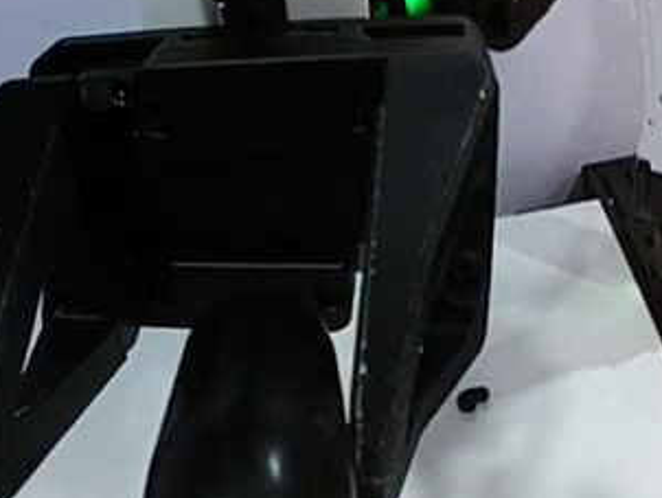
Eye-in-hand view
Query: How far back from the lens is the spot at pixel 204,369 in m? Roughly is fine. Just the number.
Result: 0.10
Query: Distance from camera: which is greater, the spot at pixel 389,444 or the spot at pixel 551,123?
Result: spot at pixel 551,123
Query: Depth check: is the spot at pixel 546,167 in front of the spot at pixel 382,253 from the camera's point of view? (yes/no)
Result: no
Query: In the actual world, the spot at pixel 546,167 is how far from the spot at pixel 382,253 in m? Roughly is fine. Just the number.
Result: 0.77
